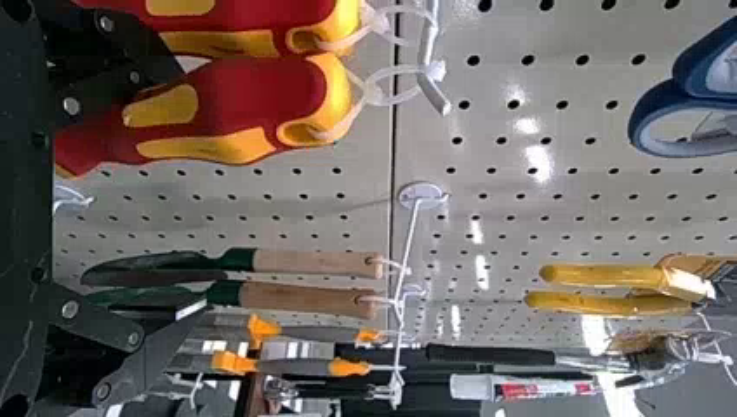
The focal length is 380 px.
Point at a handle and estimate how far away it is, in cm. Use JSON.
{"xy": [272, 261], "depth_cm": 25.7}
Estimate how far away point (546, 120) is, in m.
0.233
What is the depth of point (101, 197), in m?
0.304
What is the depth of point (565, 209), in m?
0.305
